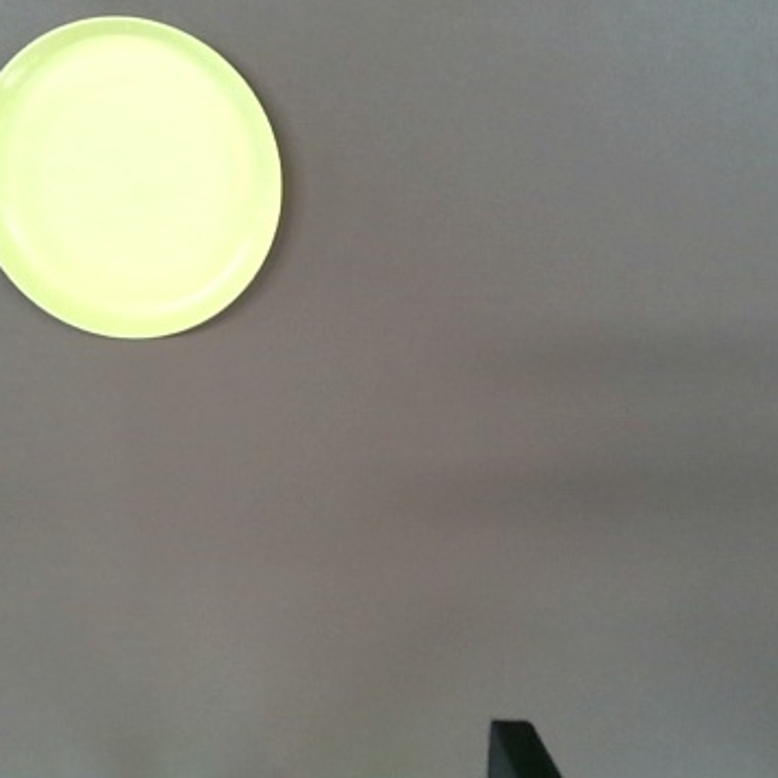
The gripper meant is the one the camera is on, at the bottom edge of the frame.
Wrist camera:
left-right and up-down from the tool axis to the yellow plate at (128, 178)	left: 3.6 inches, up: 6.8 inches
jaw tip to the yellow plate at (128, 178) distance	16.5 inches
